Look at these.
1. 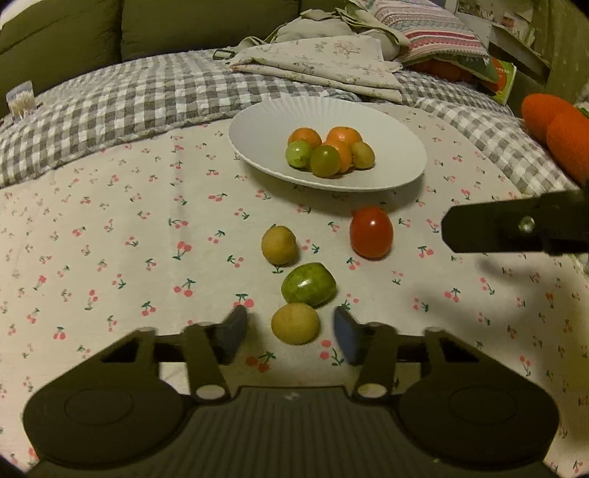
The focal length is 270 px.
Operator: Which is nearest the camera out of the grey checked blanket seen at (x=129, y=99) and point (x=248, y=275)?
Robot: point (x=248, y=275)
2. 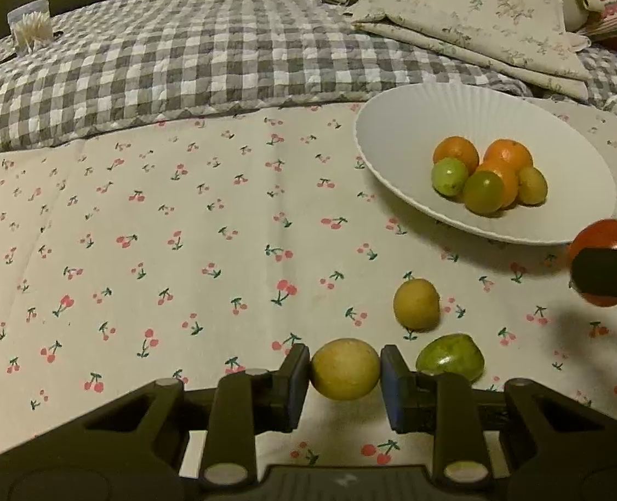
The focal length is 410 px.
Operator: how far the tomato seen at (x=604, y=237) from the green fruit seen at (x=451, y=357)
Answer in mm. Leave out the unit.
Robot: 92
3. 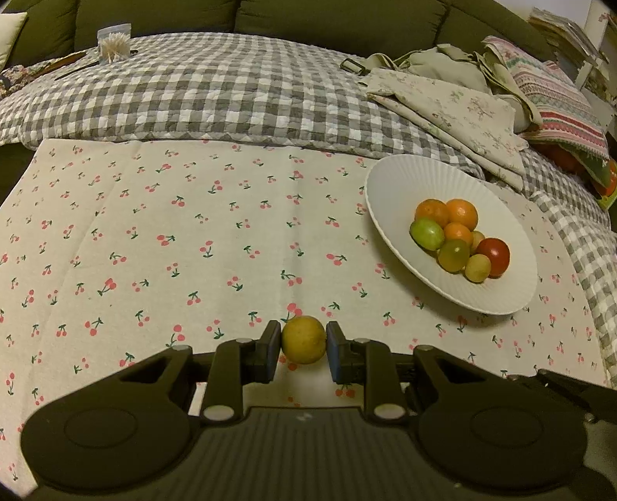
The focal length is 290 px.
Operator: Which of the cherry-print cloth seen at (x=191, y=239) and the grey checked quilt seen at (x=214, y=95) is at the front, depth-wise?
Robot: cherry-print cloth
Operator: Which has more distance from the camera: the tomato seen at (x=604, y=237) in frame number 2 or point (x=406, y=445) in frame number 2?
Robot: point (x=406, y=445) in frame number 2
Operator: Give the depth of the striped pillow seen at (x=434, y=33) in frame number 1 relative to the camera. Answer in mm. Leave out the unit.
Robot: 434
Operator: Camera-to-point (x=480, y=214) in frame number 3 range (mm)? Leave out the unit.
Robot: 306
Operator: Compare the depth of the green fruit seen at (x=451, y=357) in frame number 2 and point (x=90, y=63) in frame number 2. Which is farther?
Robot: point (x=90, y=63) in frame number 2
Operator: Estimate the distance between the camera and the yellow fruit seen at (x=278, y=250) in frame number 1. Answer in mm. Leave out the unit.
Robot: 191
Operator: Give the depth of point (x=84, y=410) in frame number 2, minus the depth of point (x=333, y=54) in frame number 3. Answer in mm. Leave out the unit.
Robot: -415
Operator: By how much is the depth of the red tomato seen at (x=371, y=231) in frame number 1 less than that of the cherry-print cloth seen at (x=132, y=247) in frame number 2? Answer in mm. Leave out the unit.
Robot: 78
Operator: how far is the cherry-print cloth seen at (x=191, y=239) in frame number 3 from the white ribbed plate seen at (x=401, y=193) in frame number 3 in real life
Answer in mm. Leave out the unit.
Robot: 214
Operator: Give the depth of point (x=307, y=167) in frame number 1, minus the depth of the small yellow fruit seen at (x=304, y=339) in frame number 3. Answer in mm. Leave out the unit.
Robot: 109
